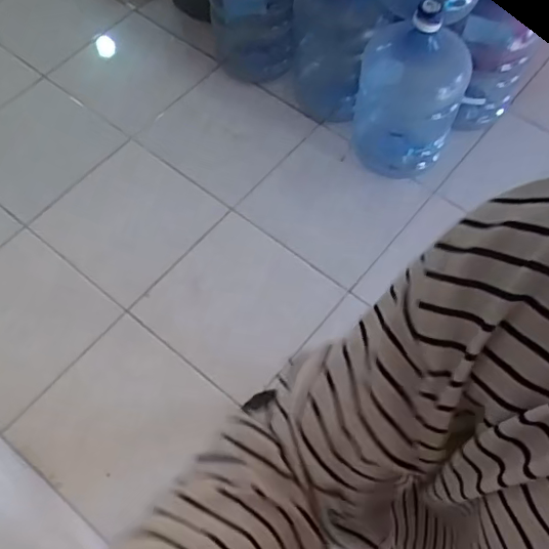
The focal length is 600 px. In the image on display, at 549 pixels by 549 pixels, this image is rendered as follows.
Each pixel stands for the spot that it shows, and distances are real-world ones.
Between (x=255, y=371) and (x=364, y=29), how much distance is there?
0.92m

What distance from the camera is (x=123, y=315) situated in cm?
157.6

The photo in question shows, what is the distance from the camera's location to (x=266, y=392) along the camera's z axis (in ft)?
4.79

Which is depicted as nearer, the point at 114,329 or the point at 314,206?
the point at 114,329

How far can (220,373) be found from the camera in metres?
1.50

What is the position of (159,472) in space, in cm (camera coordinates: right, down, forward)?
(-26.2, 45.1, 137.9)

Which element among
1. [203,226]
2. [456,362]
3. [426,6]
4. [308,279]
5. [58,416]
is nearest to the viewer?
[456,362]

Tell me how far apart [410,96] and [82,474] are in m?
1.14

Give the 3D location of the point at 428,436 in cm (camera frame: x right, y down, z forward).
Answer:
(7.3, 7.6, 28.5)

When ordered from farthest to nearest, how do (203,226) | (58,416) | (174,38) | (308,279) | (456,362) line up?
(174,38) > (203,226) > (308,279) > (58,416) > (456,362)

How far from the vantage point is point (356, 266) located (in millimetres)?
1615

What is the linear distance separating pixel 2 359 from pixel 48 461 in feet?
0.90

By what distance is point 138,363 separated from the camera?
1525 mm

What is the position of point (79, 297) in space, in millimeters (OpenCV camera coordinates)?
(-516, 61, 1599)

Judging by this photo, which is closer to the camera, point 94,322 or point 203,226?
point 94,322

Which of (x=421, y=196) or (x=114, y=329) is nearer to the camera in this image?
(x=114, y=329)

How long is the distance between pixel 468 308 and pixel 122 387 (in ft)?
4.40

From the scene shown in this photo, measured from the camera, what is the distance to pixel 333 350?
1.272 ft

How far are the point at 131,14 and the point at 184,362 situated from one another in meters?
1.31

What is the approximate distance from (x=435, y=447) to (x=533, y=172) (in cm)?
174.0

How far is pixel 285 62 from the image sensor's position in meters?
1.88

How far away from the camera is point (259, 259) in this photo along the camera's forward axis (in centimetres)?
162.1

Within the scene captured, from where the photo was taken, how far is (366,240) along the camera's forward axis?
1681mm
